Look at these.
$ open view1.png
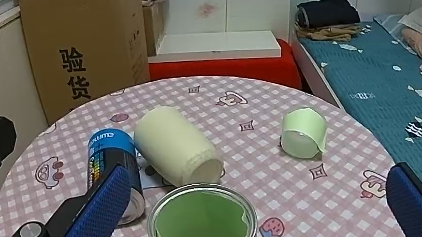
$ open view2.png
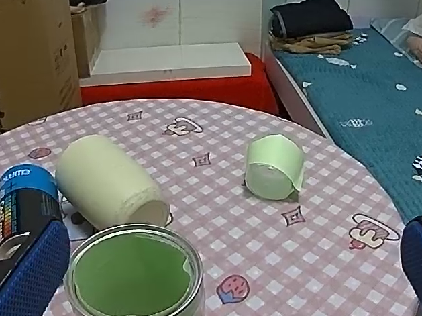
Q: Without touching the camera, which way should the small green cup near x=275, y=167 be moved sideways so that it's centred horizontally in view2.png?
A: Left.
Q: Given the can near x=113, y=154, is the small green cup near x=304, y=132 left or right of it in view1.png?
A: Right.
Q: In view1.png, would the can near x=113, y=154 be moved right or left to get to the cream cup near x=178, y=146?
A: Right.
